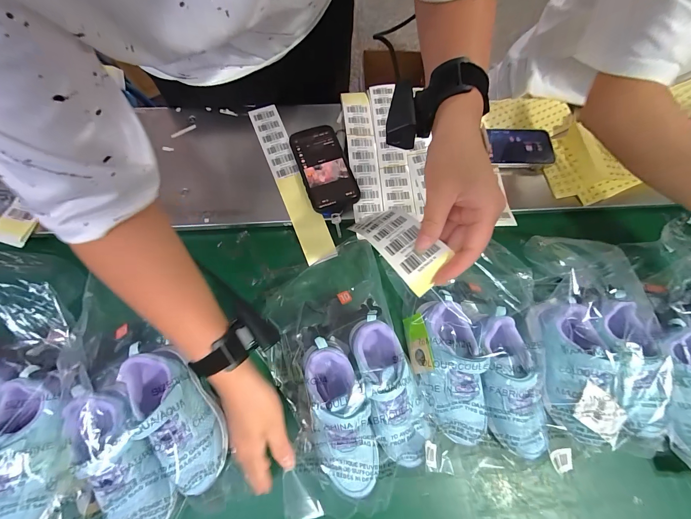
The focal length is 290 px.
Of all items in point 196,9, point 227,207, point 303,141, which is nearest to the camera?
point 196,9

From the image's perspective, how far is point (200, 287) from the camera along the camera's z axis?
0.327 metres

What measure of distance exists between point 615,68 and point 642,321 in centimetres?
34.2

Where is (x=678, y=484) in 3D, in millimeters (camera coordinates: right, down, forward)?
(454, 306, 398)

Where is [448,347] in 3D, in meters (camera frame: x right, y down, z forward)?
(0.134, 0.115, 0.382)

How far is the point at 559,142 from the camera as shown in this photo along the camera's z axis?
0.543 m

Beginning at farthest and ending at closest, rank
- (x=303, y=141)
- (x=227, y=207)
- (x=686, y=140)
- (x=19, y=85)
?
(x=227, y=207) > (x=303, y=141) > (x=686, y=140) > (x=19, y=85)

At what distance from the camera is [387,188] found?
0.496 metres

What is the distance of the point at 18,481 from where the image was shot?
33.0 centimetres

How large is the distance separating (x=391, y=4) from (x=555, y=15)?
1.335 m

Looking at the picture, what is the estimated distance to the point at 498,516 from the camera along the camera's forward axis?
0.385 m

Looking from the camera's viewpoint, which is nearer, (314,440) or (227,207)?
(314,440)

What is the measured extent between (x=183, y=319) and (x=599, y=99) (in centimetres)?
60.3

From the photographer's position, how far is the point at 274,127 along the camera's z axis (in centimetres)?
53.0

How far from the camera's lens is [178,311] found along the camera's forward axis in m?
0.305

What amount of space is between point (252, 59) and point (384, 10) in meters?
1.461

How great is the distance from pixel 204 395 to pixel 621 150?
655mm

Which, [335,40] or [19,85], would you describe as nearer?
[19,85]

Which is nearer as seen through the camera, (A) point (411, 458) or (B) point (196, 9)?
(B) point (196, 9)

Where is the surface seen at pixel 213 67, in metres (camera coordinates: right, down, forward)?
(-0.208, -0.304, 0.460)

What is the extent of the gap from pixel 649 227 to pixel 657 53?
1.111 feet

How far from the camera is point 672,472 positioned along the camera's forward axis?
0.403 meters

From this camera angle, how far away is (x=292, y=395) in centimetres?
42.3
